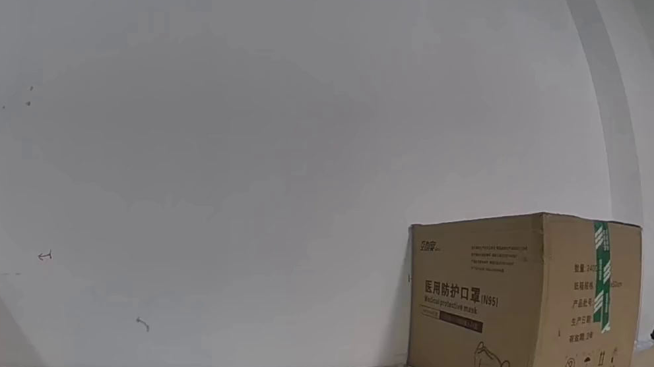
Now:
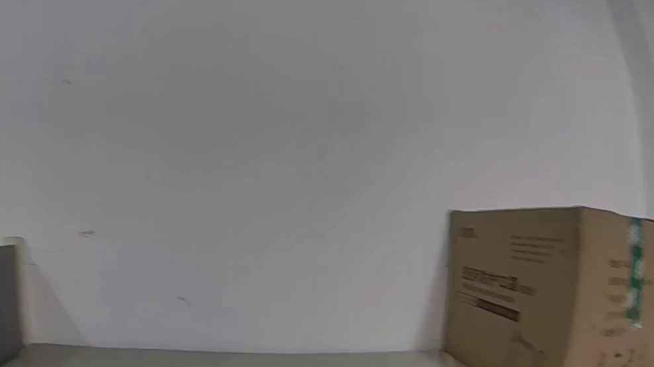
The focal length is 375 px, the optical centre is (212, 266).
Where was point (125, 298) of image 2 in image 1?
[83, 321]
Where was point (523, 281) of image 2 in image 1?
[485, 292]
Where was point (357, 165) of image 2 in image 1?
[314, 182]
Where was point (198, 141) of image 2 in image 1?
[154, 161]
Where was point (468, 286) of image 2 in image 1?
[430, 299]
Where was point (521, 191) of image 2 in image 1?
[482, 202]
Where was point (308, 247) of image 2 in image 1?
[266, 266]
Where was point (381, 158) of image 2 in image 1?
[339, 174]
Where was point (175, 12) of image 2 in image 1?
[132, 33]
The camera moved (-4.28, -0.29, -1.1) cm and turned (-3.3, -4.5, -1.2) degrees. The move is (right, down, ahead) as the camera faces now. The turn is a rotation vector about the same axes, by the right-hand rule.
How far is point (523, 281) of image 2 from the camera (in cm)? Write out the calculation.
Match in image 1: (485, 292)
Lens distortion: too large to triangulate
Estimated depth ≈ 76.0 cm
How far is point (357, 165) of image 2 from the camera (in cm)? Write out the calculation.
Match in image 1: (314, 182)
Lens distortion: too large to triangulate
Estimated depth ≈ 115.2 cm
